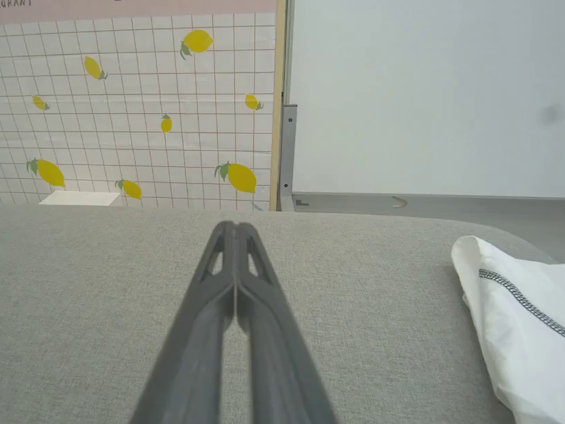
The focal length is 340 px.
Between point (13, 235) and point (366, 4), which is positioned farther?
point (366, 4)

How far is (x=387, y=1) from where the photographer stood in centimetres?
90.5

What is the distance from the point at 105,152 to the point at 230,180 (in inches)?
14.69

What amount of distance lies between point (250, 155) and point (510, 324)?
28.95 inches

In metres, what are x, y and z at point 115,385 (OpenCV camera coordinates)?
(-0.111, 0.118, 0.214)

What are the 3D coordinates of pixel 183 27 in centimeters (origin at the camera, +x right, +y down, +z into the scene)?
(-23.0, -44.0, 76.1)

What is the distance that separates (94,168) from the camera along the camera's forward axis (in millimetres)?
922

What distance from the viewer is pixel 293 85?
99.9 centimetres

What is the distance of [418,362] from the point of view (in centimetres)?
25.7

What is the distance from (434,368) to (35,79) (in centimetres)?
104.2

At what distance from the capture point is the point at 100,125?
862mm

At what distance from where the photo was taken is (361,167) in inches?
44.41

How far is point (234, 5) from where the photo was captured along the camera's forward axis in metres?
0.747

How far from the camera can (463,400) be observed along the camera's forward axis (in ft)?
0.771

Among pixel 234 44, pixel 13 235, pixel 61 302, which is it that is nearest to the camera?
pixel 61 302

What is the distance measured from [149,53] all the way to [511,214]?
122.0 centimetres

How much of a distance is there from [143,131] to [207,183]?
0.229 metres

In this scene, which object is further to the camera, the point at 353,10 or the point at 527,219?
the point at 527,219

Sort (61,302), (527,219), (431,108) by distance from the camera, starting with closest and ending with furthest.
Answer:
(61,302) → (431,108) → (527,219)

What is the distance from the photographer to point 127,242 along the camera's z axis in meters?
0.361

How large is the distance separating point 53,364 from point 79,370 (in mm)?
22

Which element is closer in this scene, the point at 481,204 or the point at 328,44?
the point at 328,44

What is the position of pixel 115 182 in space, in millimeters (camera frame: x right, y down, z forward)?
(-497, -87, 946)
